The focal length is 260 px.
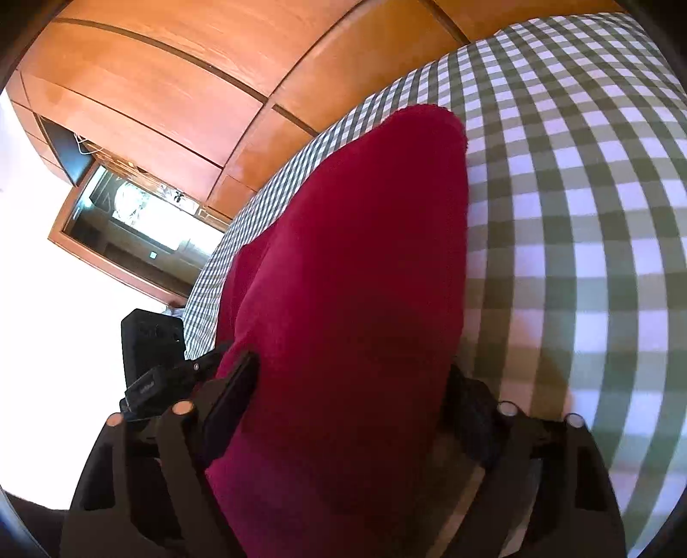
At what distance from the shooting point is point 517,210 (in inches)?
4.26

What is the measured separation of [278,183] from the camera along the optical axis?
0.548 metres

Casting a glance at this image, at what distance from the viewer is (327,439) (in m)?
0.082

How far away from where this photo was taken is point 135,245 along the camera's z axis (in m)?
2.531

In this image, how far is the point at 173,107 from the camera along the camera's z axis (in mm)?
483

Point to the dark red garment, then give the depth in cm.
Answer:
[352, 266], 10.4 cm

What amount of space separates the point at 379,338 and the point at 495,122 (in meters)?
0.180

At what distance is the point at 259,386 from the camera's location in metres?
0.097

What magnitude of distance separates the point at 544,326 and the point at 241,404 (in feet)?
0.399

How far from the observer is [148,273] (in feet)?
8.684

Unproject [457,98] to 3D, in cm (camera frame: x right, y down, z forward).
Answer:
(11.4, -18.3, 18.9)

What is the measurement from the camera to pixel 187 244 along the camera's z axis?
283.4 centimetres

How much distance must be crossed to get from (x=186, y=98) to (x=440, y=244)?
2.320ft

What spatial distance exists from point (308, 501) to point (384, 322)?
0.078 meters

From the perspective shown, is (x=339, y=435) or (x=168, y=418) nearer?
(x=168, y=418)

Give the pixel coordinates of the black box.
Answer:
(150, 343)

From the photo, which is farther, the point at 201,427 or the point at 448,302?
the point at 448,302

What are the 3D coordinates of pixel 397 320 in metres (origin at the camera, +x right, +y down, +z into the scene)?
(0.021, 0.013, 0.095)

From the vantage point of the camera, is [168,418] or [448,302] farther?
[448,302]
